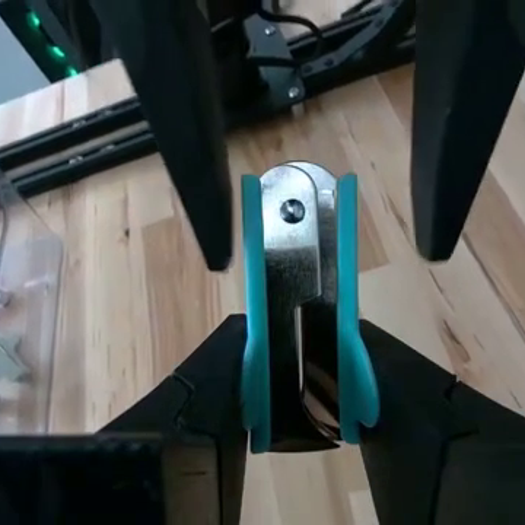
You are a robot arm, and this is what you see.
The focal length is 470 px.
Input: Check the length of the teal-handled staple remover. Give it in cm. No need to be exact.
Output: 6
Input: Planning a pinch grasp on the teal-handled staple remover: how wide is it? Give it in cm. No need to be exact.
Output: 2
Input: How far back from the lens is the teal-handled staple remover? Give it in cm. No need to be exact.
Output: 9
